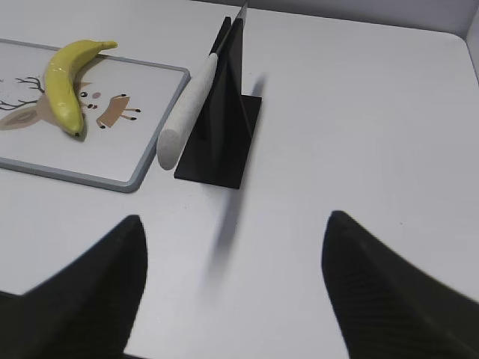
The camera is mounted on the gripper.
required lateral move for the banana: Left.
remaining stroke from the fingertips to the banana: 0.370 meters.
